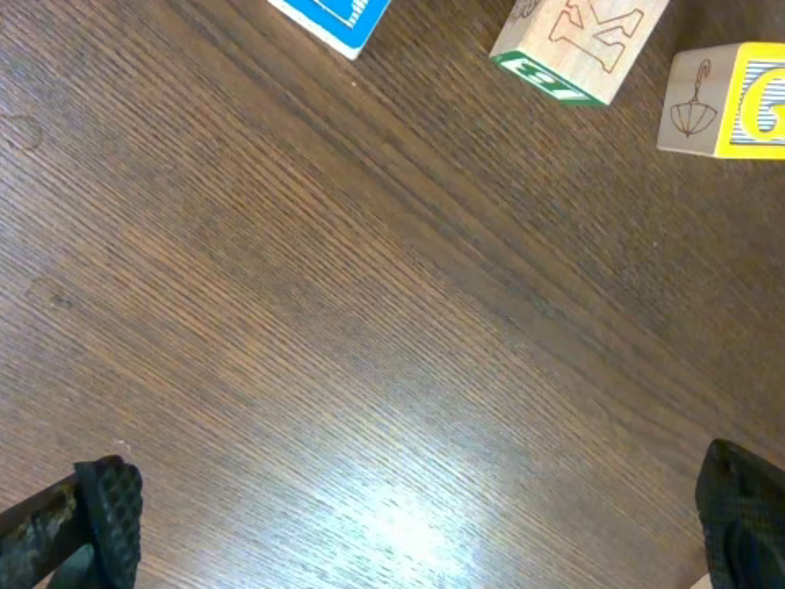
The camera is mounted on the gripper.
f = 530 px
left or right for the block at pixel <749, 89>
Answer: Right
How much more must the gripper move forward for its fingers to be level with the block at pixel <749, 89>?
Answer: About 85 mm
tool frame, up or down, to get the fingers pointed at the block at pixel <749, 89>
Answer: Up
